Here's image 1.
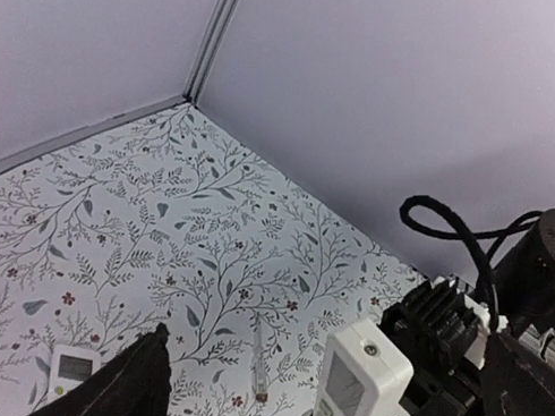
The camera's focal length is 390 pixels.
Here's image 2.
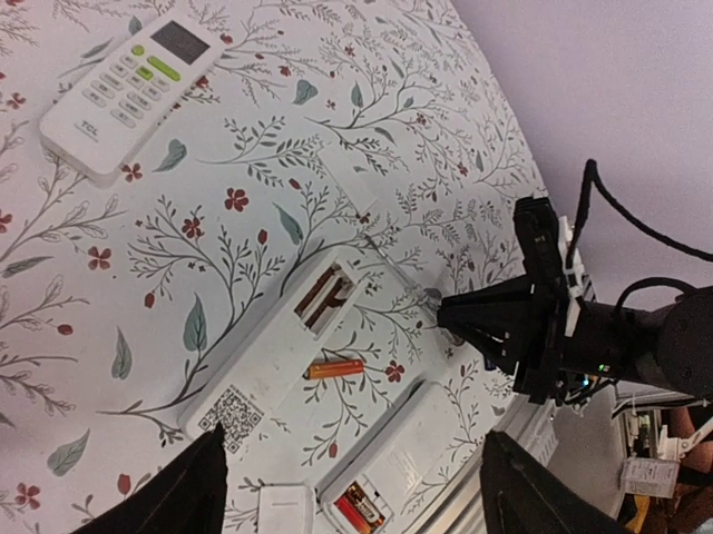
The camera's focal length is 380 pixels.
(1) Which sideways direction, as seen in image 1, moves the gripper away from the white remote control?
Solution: left
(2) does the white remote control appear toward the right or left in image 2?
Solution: left
